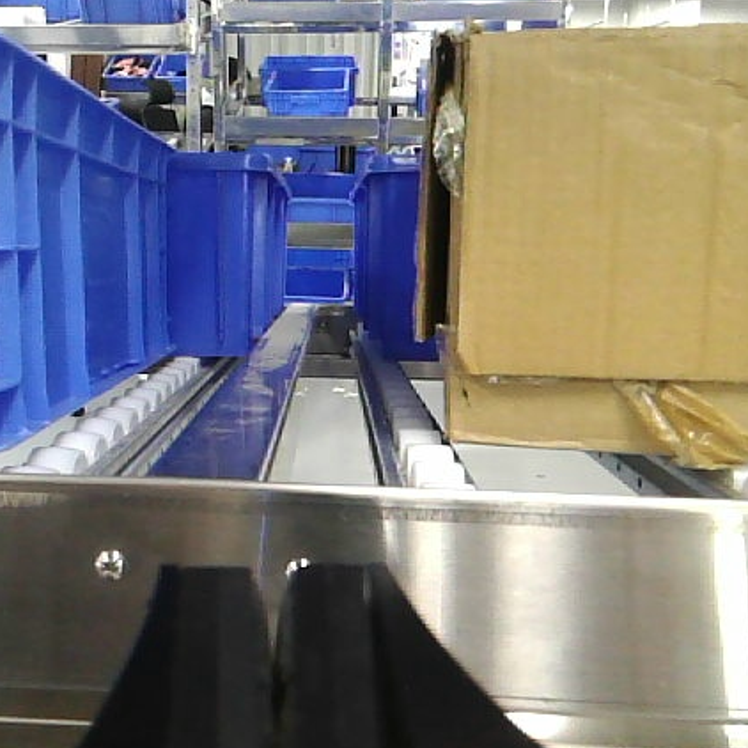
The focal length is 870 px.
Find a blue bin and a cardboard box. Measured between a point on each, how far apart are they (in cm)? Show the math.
Blue bin: at (227, 199), depth: about 72.3 cm
Cardboard box: at (633, 233), depth: about 38.9 cm
Gap in the image plane: about 21.4 cm
Depth gap = 72.3 - 38.9 = 33.4 cm
Distance = sqrt(gap in the image plane^2 + depth gap^2) = sqrt(21.4^2 + 33.4^2) = 39.7 cm
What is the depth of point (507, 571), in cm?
25.4
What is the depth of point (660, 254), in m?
0.388
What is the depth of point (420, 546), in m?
0.254
